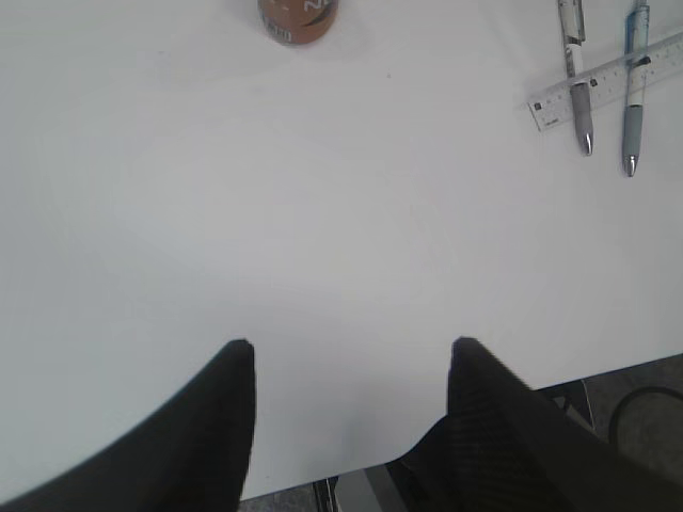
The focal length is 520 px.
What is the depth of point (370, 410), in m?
0.383
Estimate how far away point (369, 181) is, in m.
0.395
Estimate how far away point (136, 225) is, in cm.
37.5
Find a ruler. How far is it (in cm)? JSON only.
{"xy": [608, 80], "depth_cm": 41.8}
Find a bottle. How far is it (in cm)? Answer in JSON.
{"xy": [295, 21], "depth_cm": 35.8}
